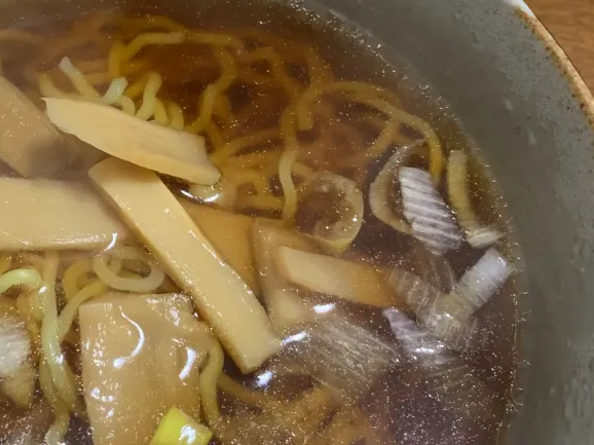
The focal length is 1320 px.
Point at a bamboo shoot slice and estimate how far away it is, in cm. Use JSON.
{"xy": [191, 260], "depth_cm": 28.1}
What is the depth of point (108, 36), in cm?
31.7
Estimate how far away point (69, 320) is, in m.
0.282
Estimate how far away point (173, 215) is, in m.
0.285
